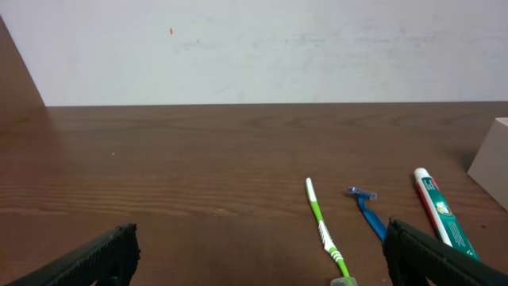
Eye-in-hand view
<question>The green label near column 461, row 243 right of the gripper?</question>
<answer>yes</answer>
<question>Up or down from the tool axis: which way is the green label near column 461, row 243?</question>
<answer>down</answer>
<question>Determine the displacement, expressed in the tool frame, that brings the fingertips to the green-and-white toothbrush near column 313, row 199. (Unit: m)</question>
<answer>right 0.073 metres, down 0.136 metres, forward 0.194 metres</answer>
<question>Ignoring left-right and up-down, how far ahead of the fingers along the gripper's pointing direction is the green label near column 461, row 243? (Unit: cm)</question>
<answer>12.1 centimetres</answer>
